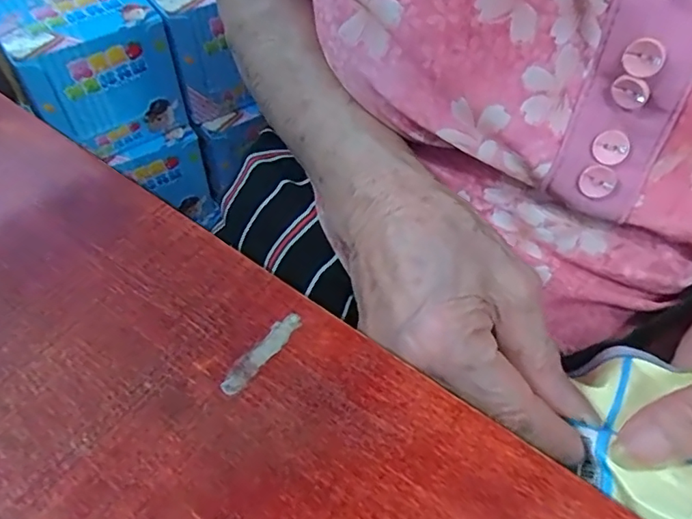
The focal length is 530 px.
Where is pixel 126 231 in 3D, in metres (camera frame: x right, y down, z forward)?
(-0.061, -0.008, 0.144)

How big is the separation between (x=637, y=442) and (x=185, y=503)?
0.164 metres

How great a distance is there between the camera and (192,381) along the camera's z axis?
119mm

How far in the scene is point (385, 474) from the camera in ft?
0.355

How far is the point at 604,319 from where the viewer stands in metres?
0.258

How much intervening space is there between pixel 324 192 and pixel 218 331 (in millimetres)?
135

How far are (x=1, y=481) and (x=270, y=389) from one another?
0.055 metres

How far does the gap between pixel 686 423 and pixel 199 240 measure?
0.174 meters

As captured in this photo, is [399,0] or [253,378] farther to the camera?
[399,0]

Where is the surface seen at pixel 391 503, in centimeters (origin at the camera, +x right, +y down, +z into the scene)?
(0.9, 4.7, 10.5)

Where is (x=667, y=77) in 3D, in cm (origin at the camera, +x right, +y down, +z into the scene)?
(10.9, -6.2, 17.9)

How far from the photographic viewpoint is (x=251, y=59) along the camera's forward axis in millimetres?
283

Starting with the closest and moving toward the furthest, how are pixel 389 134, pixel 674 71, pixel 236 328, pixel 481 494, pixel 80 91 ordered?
pixel 481 494 < pixel 236 328 < pixel 674 71 < pixel 389 134 < pixel 80 91

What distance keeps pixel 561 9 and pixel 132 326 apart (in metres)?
0.177

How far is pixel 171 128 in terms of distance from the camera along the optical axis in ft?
1.957

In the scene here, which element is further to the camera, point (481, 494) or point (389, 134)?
point (389, 134)

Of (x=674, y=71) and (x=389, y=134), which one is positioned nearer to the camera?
(x=674, y=71)

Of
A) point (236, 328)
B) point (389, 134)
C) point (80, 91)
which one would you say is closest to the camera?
point (236, 328)

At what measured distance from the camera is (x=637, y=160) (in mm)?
200

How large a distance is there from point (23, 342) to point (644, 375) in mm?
219

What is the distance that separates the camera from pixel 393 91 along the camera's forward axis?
0.217m

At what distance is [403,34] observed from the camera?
0.202m

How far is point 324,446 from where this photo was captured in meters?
0.111
